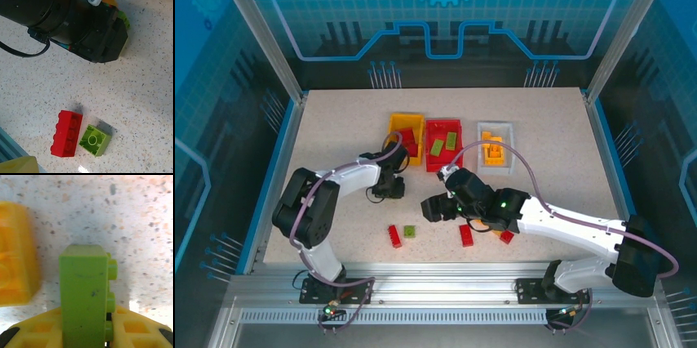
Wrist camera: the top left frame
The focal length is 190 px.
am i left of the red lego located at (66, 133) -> no
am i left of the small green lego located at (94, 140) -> no
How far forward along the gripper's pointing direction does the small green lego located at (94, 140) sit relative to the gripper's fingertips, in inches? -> 5.6 in
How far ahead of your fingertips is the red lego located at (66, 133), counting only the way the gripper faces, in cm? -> 14.7 cm
